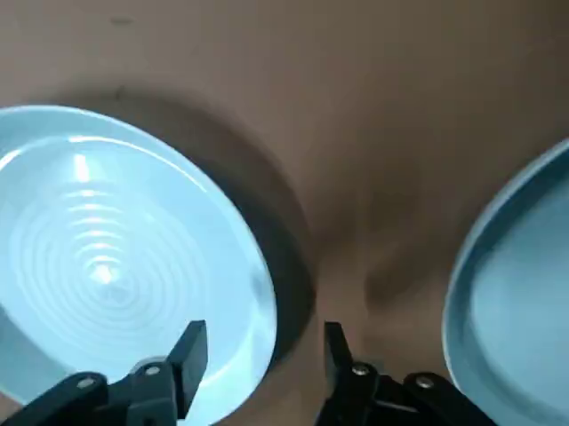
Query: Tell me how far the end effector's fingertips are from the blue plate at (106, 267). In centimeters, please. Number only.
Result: 9.5
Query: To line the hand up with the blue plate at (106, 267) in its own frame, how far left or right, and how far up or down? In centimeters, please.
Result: left 8.7, then up 2.3
